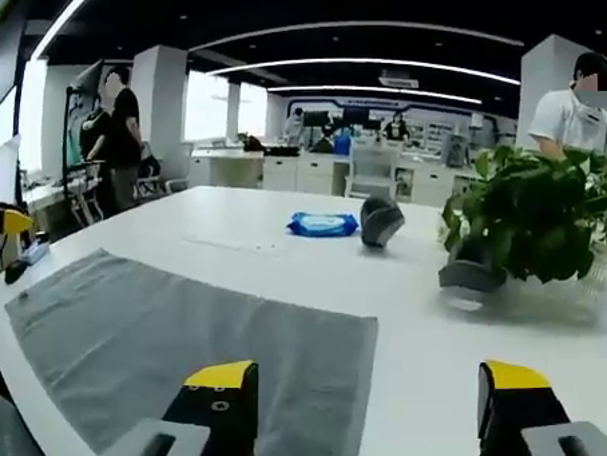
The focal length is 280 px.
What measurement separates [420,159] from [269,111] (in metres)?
4.68

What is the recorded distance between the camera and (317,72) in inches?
234.40

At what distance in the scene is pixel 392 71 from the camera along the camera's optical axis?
540.7 cm

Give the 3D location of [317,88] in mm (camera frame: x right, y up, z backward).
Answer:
(209, 3251, -6076)

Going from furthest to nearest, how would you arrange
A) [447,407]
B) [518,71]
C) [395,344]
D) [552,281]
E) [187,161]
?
1. [518,71]
2. [187,161]
3. [552,281]
4. [395,344]
5. [447,407]

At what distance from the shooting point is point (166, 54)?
3.86m

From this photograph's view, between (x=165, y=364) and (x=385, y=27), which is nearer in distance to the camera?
(x=165, y=364)

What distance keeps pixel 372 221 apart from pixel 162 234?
21.83 inches

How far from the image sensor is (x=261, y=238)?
69.1cm

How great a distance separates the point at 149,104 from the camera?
3900mm

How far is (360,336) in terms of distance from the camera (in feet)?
1.15

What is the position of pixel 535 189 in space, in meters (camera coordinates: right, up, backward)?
(0.354, 0.066, -0.328)

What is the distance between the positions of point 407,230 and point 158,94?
4858mm

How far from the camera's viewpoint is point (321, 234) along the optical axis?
2.323 ft

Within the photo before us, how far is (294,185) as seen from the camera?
298.2cm

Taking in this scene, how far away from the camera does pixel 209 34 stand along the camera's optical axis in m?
3.92

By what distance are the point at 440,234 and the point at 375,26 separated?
4207 millimetres

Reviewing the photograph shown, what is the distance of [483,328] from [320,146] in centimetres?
361.3

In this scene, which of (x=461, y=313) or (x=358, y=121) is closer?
(x=461, y=313)

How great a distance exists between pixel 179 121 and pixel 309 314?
5256 millimetres

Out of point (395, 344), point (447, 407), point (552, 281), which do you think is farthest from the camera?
point (552, 281)

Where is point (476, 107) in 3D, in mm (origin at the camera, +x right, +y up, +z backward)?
(3677, 2759, -4993)
